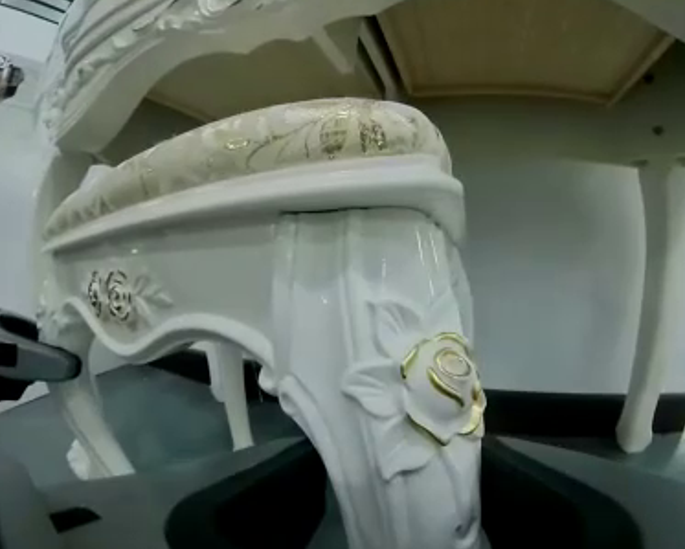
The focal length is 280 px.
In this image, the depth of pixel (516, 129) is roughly 35.7 cm.
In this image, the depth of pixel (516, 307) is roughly 40.4 cm.
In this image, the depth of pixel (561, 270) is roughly 36.4 cm.
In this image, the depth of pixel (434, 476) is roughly 5.9 cm.
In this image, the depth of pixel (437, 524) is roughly 5.5 cm.
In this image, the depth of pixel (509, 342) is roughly 41.5 cm.
